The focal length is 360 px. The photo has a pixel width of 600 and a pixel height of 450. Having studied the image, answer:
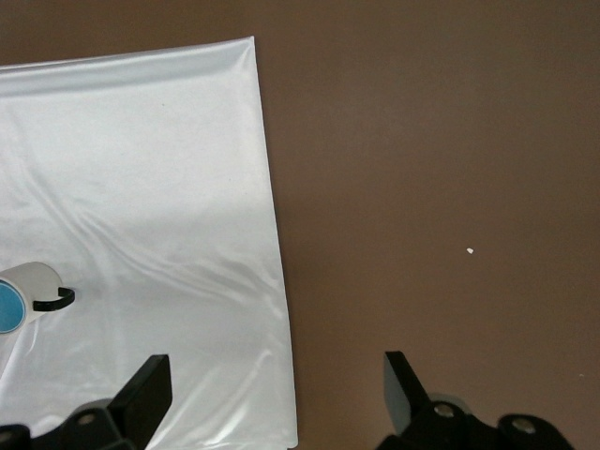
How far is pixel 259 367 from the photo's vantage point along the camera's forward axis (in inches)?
24.35

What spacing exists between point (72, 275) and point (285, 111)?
44.1 centimetres

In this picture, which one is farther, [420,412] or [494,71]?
[494,71]

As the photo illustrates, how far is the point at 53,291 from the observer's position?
1.850ft

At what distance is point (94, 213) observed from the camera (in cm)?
57.9

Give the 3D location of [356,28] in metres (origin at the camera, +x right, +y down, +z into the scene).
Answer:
(0.079, -0.287, 0.523)

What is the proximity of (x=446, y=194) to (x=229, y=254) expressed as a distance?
35.6cm

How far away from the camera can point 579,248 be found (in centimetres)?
57.1

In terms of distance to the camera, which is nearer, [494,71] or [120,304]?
[494,71]

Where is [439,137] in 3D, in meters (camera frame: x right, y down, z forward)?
(0.207, -0.135, 0.547)

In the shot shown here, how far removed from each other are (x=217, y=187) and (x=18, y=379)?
0.499 meters

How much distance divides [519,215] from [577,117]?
16.3 cm

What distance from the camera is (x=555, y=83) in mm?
529

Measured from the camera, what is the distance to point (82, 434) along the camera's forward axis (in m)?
0.096

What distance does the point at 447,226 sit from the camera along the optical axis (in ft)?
1.871

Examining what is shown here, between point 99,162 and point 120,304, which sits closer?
point 99,162

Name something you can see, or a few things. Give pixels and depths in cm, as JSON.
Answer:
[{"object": "mug", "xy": [28, 279], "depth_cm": 53.2}]

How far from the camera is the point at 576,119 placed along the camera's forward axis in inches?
21.12
